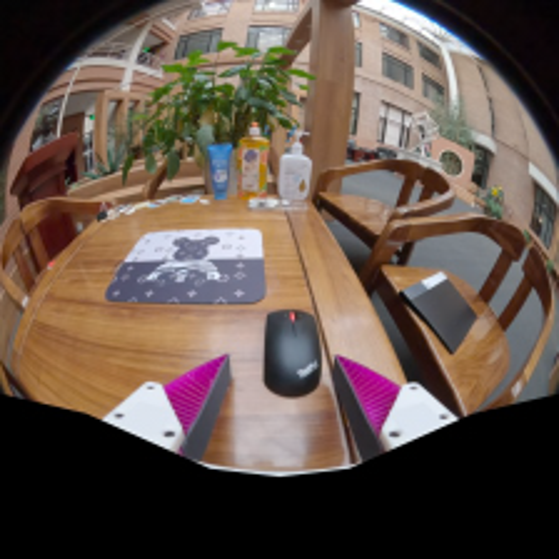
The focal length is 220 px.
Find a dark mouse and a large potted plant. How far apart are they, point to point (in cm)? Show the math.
Dark mouse: pixel (293, 345), depth ≈ 20.0 cm
Large potted plant: pixel (195, 108), depth ≈ 70.4 cm
Difference across the image ≈ 93.0 cm
Depth difference = 70.4 - 20.0 = 50.4 cm
Straight-line distance = sqrt(difference across the image^2 + depth difference^2) = sqrt(93.0^2 + 50.4^2) = 105.8 cm
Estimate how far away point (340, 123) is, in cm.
129.2
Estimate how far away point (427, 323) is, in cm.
46.3
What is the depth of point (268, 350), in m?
0.204
